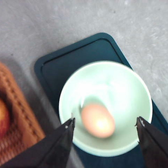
Question: Give me the width of the tan egg at (97, 121), please. In cm, please. Answer in a sentence.
Answer: The width of the tan egg at (97, 121) is 6.6 cm.

Question: Camera-to-green bowl at (124, 95) range? In cm, please. Answer in a sentence.
Answer: The green bowl at (124, 95) appears at a camera distance of 28.9 cm.

